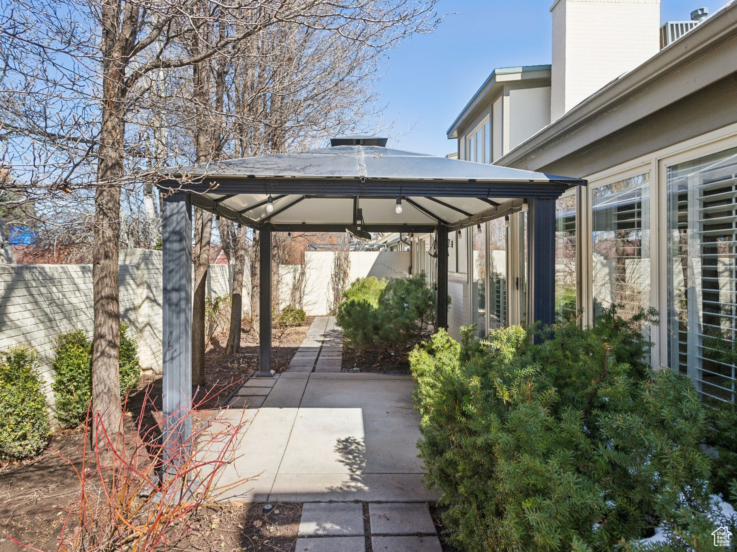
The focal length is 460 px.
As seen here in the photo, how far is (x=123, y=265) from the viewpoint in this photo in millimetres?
6454

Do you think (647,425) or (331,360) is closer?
(647,425)

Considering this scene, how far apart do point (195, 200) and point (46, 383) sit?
245 centimetres

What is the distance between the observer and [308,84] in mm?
7782

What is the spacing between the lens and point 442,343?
436cm

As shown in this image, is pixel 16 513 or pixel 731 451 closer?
pixel 731 451

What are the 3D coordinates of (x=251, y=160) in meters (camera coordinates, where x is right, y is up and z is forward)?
(-1.03, 1.02, 4.03)

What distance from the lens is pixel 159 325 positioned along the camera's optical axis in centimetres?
740

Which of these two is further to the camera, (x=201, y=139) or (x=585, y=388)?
(x=201, y=139)

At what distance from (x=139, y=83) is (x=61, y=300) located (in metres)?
3.33

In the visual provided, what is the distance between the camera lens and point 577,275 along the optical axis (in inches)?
187

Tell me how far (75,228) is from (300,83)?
17.3ft

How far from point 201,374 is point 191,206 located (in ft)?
10.9

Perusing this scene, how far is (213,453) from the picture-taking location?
13.4 ft

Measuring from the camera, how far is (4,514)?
3.10m

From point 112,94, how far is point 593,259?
4.66 meters

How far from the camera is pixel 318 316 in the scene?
15126mm

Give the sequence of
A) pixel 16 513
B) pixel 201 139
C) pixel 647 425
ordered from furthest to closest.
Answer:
1. pixel 201 139
2. pixel 16 513
3. pixel 647 425

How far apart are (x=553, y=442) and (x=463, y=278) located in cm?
823

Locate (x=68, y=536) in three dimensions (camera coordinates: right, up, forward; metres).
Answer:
(-1.65, -1.43, 2.52)

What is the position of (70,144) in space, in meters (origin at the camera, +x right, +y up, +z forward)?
(-2.46, 1.09, 3.79)

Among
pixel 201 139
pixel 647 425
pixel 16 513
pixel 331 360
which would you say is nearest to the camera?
pixel 647 425

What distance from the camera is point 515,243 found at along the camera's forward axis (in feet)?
21.9
